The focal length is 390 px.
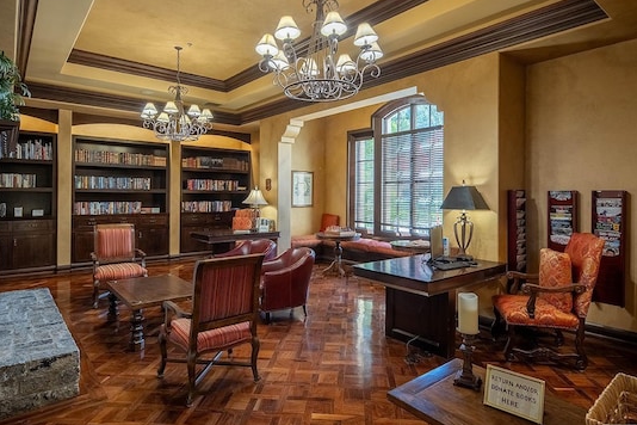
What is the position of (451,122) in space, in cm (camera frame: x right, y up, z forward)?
(144, 97, 418)

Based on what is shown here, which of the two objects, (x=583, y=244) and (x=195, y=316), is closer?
(x=195, y=316)

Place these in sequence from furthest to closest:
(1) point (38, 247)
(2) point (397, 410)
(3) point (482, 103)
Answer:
(1) point (38, 247) → (3) point (482, 103) → (2) point (397, 410)

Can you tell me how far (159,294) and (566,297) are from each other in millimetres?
3458

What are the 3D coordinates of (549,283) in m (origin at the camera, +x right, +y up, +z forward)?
(1.93, -0.59, 3.28)

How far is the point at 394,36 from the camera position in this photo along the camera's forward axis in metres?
4.03

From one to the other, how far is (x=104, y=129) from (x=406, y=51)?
5.63 metres

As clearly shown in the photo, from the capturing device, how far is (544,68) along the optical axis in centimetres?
397

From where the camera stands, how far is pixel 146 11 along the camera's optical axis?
4.03 metres

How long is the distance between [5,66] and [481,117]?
3958mm

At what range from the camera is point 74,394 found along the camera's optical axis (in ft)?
8.49

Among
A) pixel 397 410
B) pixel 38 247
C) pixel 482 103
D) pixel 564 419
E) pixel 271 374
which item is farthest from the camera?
pixel 38 247

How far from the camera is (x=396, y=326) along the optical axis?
368 centimetres

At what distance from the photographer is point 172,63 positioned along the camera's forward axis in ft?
18.8

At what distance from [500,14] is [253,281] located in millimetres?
3211

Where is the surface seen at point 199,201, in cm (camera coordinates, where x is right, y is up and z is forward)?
(-252, 25, 830)

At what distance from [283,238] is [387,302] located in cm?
356

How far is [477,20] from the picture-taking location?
12.0 ft

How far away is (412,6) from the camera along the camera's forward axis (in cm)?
365

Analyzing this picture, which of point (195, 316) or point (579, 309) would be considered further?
point (579, 309)

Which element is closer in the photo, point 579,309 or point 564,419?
point 564,419

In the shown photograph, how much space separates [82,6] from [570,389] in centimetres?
493

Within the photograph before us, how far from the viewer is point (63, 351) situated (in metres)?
2.54
